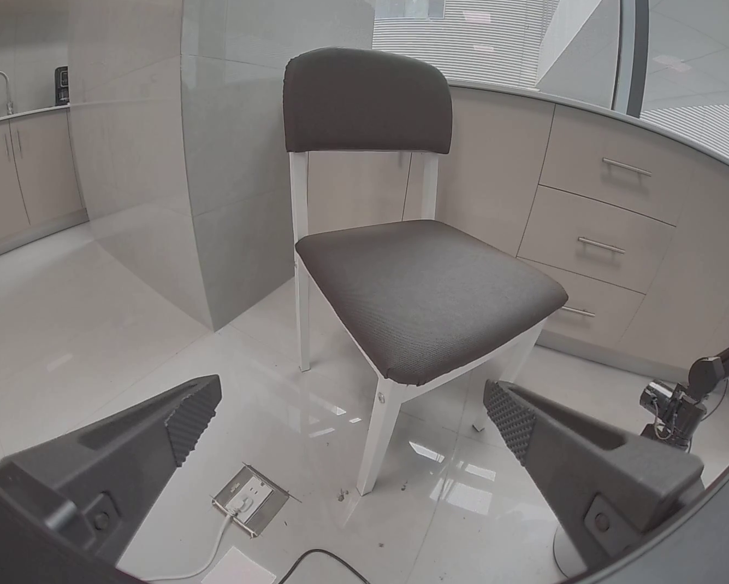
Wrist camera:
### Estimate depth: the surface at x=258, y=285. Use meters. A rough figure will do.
0.99m

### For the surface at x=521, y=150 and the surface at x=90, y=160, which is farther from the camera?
the surface at x=90, y=160

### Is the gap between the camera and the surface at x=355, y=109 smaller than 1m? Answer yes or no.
yes

